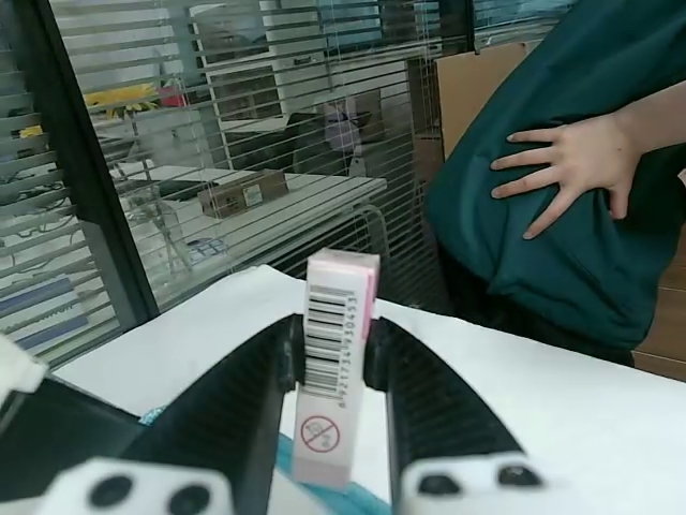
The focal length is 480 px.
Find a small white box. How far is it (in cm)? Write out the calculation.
Position in the image: (333, 353)
Edges: (305, 364), (362, 372)
Size in the image = √((362 − 305)² + (372 − 364)²) = 58 px
Actual size ≈ 1.6 cm
Distance from the camera = focal length × actual size / size in the image = 480 × 1.6 / 58 = 13.2 cm
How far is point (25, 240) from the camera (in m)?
0.622
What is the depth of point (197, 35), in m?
0.717
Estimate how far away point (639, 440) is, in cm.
36.8
